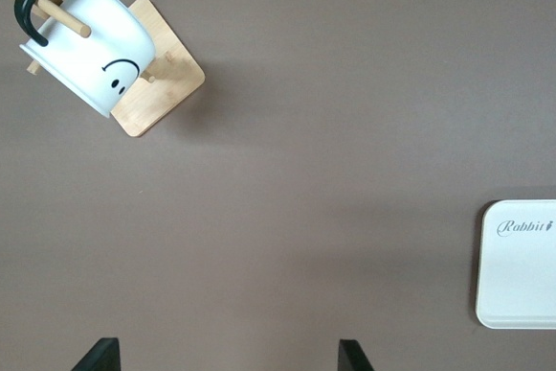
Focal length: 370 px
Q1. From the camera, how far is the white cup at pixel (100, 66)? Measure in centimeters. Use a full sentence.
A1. Relative to the camera, the white cup at pixel (100, 66) sits at a depth of 32.9 cm.

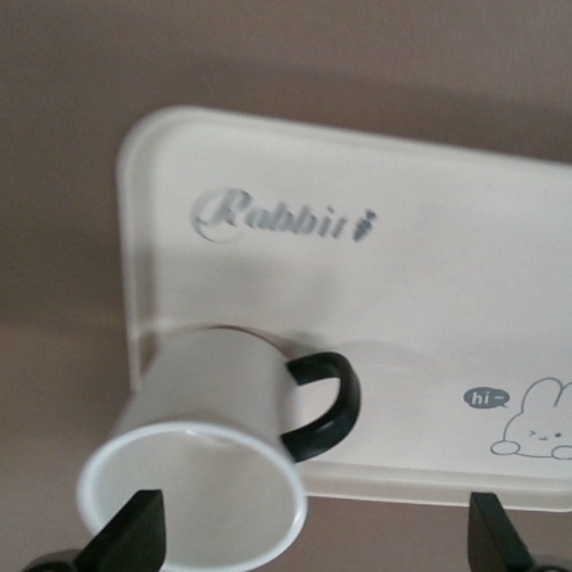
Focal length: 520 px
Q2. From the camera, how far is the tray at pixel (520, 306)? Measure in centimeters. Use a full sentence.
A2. Relative to the camera, the tray at pixel (520, 306) sits at a depth of 27.8 cm.

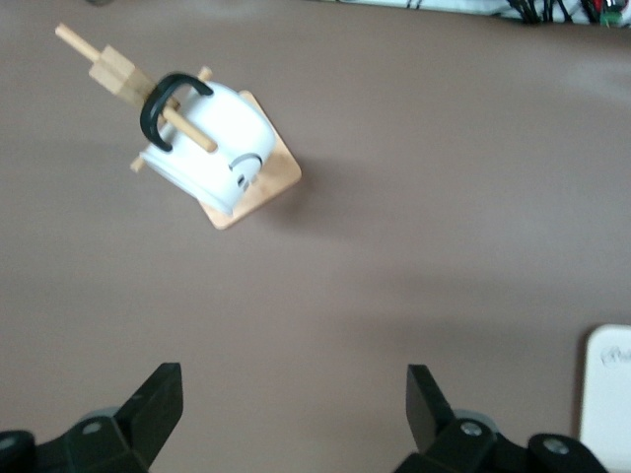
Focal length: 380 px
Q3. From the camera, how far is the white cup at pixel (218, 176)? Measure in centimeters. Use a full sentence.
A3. Relative to the camera, the white cup at pixel (218, 176) sits at a depth of 31.7 cm.

